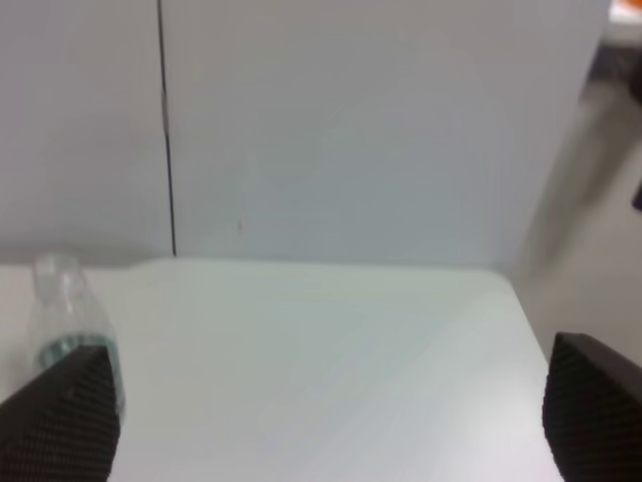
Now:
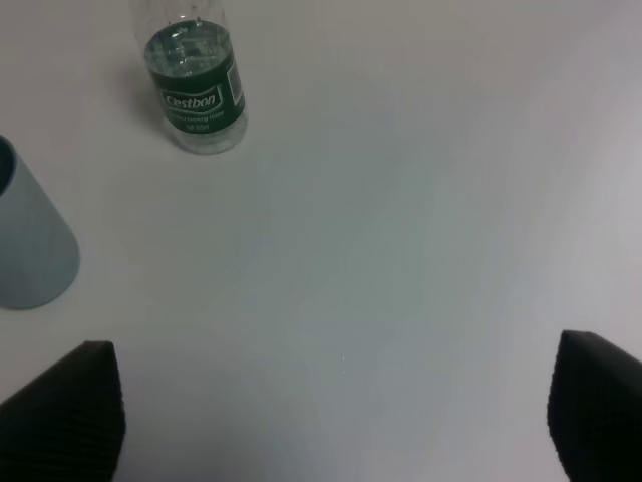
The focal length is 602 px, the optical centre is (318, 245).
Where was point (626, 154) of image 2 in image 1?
[474, 467]
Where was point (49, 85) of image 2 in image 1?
out of view
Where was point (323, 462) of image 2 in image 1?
out of view
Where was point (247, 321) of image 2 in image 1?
out of view
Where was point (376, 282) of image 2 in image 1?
out of view
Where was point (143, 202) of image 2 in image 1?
out of view
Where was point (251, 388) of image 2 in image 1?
out of view
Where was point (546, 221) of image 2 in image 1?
out of view
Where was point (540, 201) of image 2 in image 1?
out of view
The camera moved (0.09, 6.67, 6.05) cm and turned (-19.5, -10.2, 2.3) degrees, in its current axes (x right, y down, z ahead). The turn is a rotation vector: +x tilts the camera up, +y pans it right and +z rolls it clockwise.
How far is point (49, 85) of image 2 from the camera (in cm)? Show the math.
Same point in image 1: out of view, so can't triangulate
Estimated depth ≈ 51.2 cm
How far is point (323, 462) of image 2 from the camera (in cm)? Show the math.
Same point in image 1: out of view, so can't triangulate
Estimated depth ≈ 31.6 cm
